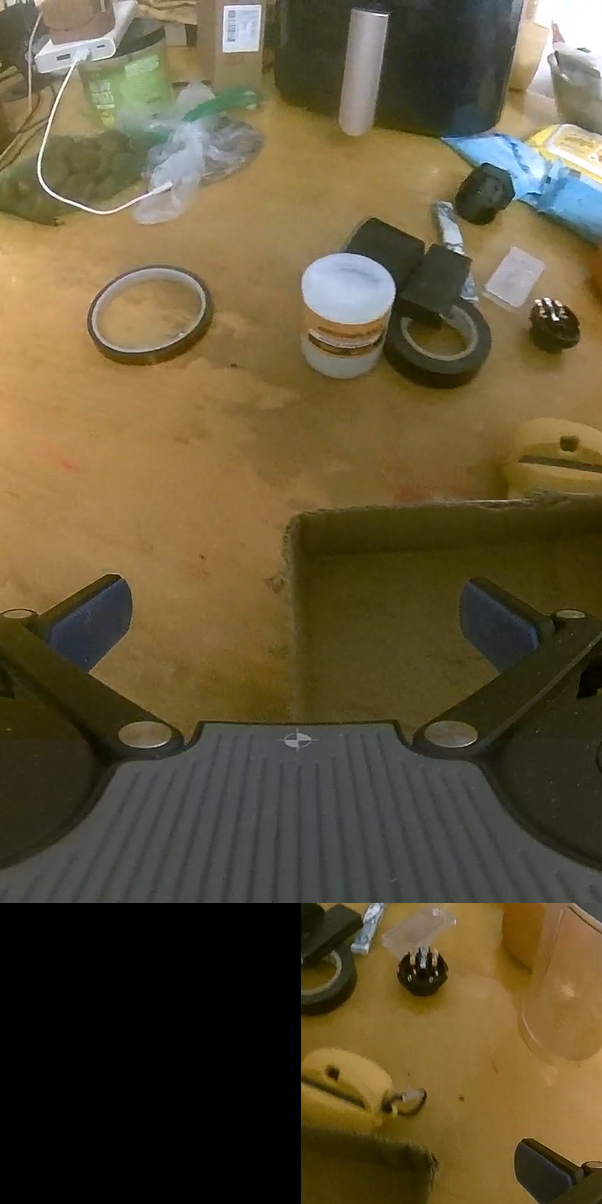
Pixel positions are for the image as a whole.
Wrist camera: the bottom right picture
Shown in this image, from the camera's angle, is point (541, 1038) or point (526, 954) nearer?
point (541, 1038)

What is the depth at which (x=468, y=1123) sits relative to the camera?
10.46 inches

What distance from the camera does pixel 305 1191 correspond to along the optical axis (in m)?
0.23

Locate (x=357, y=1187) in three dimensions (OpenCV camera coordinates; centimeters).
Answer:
(-6.1, 9.0, 23.7)

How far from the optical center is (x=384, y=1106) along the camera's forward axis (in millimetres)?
230

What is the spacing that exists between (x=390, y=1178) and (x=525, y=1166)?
0.14 meters

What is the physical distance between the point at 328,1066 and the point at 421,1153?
0.288 feet

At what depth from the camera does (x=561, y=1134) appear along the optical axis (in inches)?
10.41

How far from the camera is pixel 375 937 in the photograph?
33.9 centimetres

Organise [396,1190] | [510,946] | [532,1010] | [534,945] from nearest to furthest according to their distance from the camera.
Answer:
[396,1190] → [532,1010] → [534,945] → [510,946]

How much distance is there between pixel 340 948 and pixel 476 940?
0.405ft

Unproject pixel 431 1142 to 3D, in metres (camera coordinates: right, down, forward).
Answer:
(-0.013, 0.062, 0.258)

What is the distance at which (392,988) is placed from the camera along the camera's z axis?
0.31m

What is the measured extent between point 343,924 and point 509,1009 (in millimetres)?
158

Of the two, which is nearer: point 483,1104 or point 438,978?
point 483,1104

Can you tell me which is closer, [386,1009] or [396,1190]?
[396,1190]

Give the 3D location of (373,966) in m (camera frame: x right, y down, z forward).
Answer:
(-0.067, -0.076, 0.323)

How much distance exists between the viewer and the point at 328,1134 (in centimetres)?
19.7

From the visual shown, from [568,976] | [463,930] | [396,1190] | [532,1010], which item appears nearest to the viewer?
[568,976]

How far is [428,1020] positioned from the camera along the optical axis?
0.30 meters

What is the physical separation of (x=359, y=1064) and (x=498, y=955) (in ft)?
0.56

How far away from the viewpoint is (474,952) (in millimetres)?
335

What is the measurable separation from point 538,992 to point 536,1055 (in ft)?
0.20
